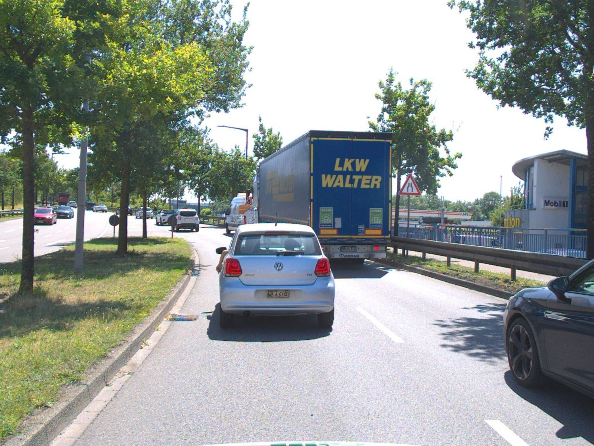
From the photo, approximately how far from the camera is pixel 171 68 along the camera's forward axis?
1035cm

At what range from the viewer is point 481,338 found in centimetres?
792

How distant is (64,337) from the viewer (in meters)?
6.72

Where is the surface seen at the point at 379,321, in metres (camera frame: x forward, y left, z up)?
(9.17, -1.25, -1.43)

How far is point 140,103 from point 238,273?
3.87 m

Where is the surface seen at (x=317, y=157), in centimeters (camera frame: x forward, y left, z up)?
(1781, -60, 187)

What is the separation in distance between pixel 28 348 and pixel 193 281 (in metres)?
8.39

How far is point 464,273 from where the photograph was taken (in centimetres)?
1482

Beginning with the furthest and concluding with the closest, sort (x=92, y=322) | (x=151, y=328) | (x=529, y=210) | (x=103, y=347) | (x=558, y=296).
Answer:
(x=529, y=210) → (x=151, y=328) → (x=92, y=322) → (x=103, y=347) → (x=558, y=296)

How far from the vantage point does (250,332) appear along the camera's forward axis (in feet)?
27.0

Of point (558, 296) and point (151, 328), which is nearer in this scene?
point (558, 296)

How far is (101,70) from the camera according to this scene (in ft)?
32.8

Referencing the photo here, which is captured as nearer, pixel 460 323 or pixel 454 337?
pixel 454 337

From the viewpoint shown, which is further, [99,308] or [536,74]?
[536,74]

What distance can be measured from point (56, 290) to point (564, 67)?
10819 millimetres

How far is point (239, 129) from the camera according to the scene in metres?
53.4

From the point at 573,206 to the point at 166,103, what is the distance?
31.1m

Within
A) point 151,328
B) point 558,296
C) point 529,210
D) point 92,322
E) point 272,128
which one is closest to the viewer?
point 558,296

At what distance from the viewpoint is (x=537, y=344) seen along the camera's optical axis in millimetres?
5623

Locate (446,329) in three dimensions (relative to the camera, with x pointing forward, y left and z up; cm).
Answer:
(858, -213, -144)

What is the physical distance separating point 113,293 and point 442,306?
19.6ft

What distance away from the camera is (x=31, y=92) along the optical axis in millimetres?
8414

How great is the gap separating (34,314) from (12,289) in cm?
360
